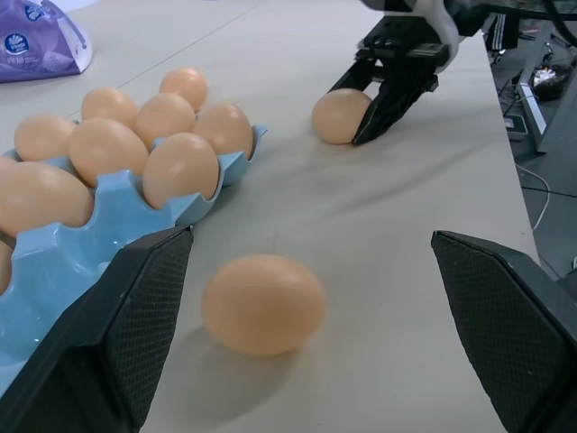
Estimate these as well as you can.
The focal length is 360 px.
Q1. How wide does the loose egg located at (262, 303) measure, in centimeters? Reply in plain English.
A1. The width across the loose egg located at (262, 303) works out to 4.9 centimeters.

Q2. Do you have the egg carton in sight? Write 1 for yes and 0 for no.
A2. 1

